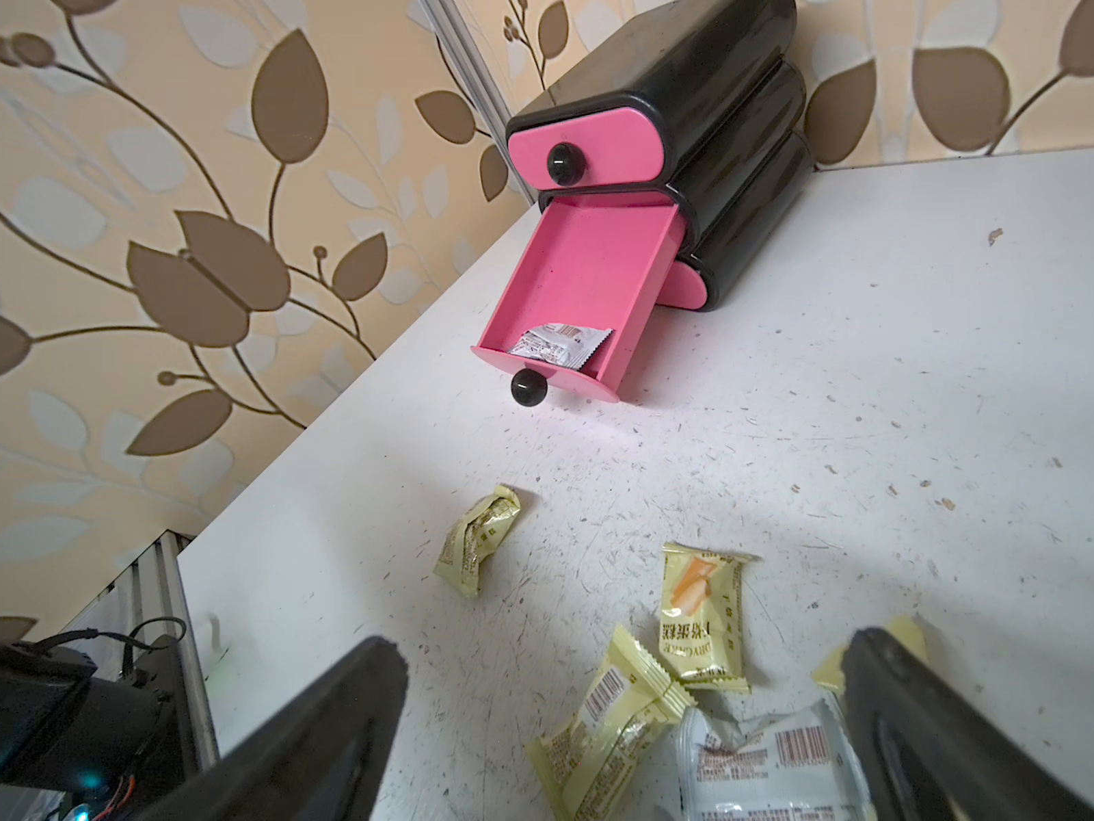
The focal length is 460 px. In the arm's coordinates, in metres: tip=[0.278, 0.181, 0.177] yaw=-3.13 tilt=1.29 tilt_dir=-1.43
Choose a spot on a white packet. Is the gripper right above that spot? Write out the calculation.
White packet: at (775, 767)
Spot straight below the gripper: (757, 788)
Offset right in the picture ≈ 0.008 m
Offset up in the picture ≈ 0.007 m
Picture right, in the arm's axes = (cos(yaw), sin(yaw)) = (cos(-3.13), sin(-3.13)) = (-1.000, -0.012)
Picture up, in the arm's axes = (-sin(yaw), cos(yaw)) = (0.012, -1.000)
Move = offset right · picture right + offset up · picture up = 0.008 · (-1.000, -0.012) + 0.007 · (0.012, -1.000) = (-0.008, -0.007) m
Target = tip + move = (0.278, 0.181) + (-0.008, -0.007) = (0.270, 0.174) m
Length of the move = √((-0.008)² + (-0.007)²) = 0.011 m
Lined up (within 0.02 m)? 0.011 < 0.02, so yes
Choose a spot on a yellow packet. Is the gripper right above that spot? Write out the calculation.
Yellow packet: at (701, 577)
Spot straight below the gripper: (757, 788)
Offset right in the picture ≈ -0.011 m
Offset up in the picture ≈ 0.087 m
Picture right, in the arm's axes = (cos(yaw), sin(yaw)) = (cos(-3.13), sin(-3.13)) = (-1.000, -0.012)
Picture up, in the arm's axes = (-sin(yaw), cos(yaw)) = (0.012, -1.000)
Move = offset right · picture right + offset up · picture up = -0.011 · (-1.000, -0.012) + 0.087 · (0.012, -1.000) = (0.012, -0.087) m
Target = tip + move = (0.278, 0.181) + (0.012, -0.087) = (0.290, 0.094) m
Length of the move = √(0.012² + (-0.087)²) = 0.088 m
Lined up (within 0.02 m)? 0.088 ≥ 0.02, so no
